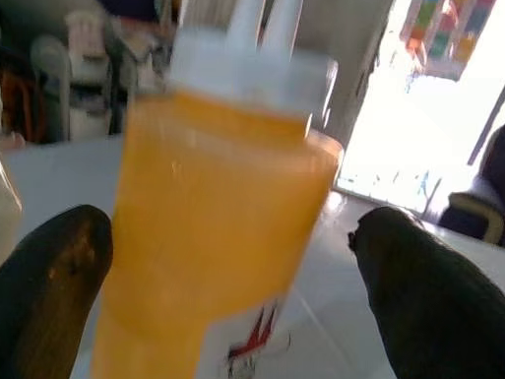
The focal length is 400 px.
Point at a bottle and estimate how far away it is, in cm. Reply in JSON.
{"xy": [226, 177], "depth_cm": 8.2}
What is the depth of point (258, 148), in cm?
8.2
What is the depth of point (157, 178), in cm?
8.7
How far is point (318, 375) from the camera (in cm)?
23.3
